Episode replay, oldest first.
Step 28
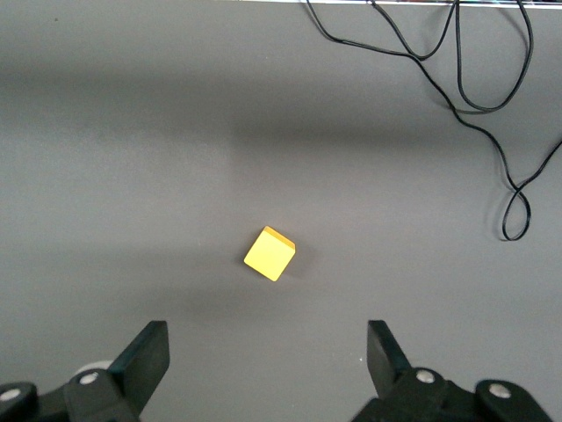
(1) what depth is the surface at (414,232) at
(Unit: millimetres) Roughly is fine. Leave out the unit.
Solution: 486
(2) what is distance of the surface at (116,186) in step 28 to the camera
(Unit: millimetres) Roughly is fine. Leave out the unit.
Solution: 487
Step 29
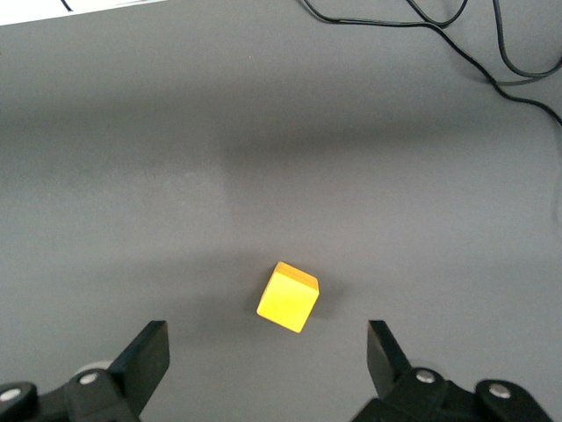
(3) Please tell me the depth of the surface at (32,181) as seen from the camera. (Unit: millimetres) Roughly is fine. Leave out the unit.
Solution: 405
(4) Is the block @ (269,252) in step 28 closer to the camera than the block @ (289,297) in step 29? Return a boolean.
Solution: false
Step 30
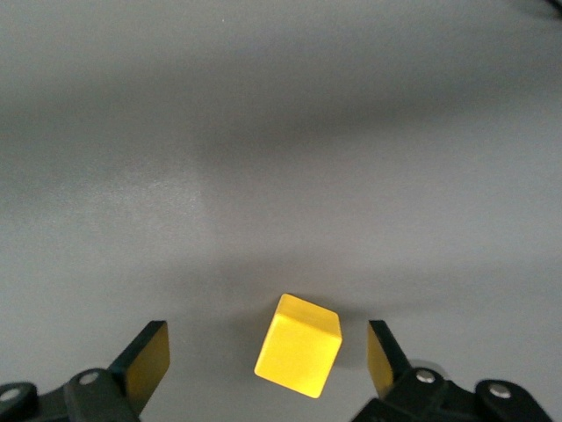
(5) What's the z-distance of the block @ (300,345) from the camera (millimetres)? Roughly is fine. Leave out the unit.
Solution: 232
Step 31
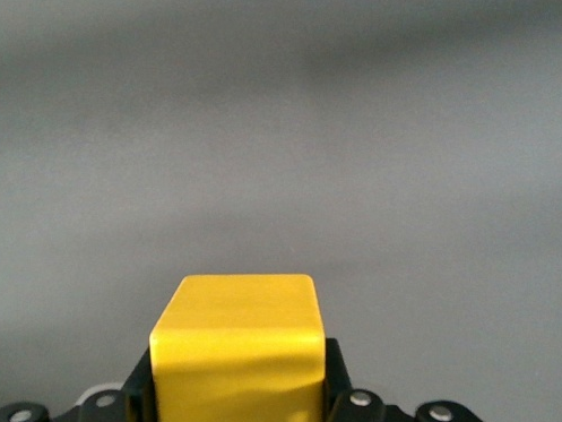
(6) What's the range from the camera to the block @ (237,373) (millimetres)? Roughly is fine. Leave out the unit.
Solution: 120
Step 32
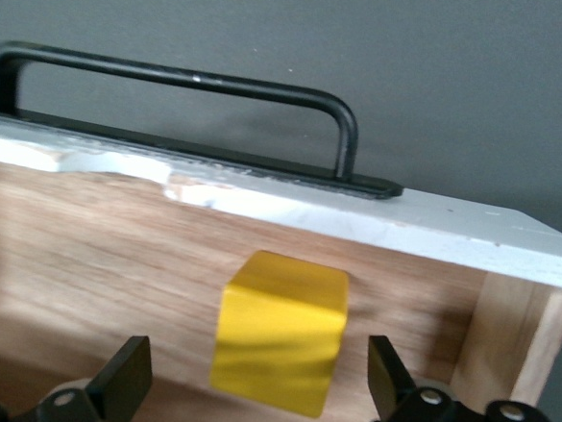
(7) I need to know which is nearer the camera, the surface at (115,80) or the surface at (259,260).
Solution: surface at (259,260)
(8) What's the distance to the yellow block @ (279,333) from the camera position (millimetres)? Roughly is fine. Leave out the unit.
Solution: 148
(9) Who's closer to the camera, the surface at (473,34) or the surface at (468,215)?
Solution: surface at (468,215)
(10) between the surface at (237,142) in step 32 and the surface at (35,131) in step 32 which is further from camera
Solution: surface at (237,142) in step 32
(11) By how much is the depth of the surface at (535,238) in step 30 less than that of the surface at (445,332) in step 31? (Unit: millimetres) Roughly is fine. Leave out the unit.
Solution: 147
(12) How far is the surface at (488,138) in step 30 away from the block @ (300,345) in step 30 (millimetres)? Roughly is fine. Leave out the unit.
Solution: 215
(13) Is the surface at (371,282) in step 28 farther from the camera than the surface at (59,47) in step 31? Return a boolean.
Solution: true
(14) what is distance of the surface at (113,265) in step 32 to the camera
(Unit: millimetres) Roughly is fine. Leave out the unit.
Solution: 206
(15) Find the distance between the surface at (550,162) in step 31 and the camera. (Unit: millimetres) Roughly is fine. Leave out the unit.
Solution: 372
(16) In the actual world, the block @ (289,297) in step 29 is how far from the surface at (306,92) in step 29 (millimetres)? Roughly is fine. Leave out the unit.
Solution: 224
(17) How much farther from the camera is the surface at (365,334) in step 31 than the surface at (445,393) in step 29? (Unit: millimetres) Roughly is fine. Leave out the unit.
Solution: 327
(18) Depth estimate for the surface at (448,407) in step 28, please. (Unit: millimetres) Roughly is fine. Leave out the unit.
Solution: 96
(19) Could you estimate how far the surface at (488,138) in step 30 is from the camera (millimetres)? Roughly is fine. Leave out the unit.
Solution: 267
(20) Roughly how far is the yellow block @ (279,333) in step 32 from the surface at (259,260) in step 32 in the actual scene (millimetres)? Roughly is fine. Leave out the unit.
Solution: 42
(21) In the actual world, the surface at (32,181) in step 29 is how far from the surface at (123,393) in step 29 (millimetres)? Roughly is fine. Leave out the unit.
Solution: 397
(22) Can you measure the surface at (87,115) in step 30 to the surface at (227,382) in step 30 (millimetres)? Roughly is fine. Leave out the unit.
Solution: 264
